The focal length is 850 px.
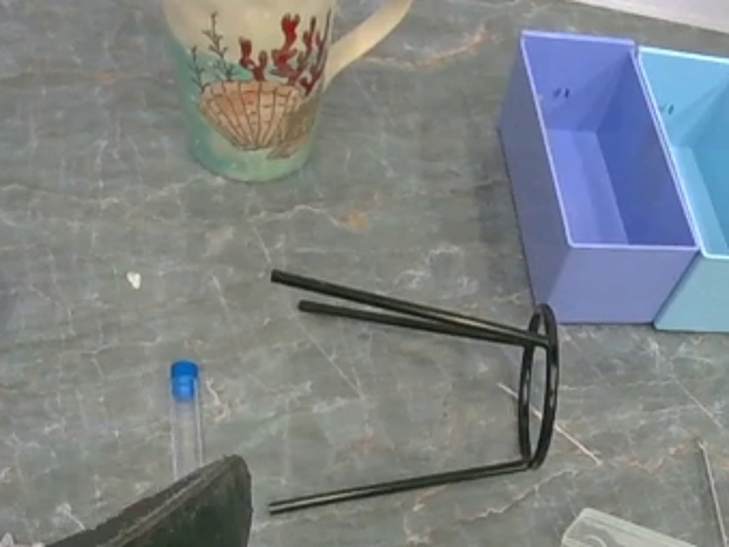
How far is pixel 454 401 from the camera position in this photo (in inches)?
17.39

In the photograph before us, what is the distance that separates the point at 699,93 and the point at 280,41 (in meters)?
0.284

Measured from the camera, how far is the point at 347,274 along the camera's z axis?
1.597ft

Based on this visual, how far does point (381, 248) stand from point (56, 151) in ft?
0.627

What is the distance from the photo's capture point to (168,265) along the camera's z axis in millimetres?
477

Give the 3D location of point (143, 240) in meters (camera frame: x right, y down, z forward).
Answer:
(-0.118, -0.017, 0.487)

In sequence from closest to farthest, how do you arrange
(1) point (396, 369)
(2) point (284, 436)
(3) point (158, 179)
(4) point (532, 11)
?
(2) point (284, 436)
(1) point (396, 369)
(3) point (158, 179)
(4) point (532, 11)

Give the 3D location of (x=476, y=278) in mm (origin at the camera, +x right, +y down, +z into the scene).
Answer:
(66, 3, 495)

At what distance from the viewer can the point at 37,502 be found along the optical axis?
0.389m

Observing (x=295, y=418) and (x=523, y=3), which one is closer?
(x=295, y=418)

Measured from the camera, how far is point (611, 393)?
1.490ft

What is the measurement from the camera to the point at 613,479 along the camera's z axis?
420 mm

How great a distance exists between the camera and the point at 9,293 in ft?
1.498

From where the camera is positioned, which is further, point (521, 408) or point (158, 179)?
point (158, 179)

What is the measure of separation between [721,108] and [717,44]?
0.527 ft

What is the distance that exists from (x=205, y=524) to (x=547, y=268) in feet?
1.173

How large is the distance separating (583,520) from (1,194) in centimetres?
35.4

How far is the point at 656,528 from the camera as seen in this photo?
405 millimetres

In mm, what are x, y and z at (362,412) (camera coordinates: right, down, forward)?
(-1, 71, 432)

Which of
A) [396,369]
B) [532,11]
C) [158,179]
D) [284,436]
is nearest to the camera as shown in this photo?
[284,436]

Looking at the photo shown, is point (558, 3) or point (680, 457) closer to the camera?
point (680, 457)

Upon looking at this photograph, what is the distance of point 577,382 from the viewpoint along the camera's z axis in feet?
1.496

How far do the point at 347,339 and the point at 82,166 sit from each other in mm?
184
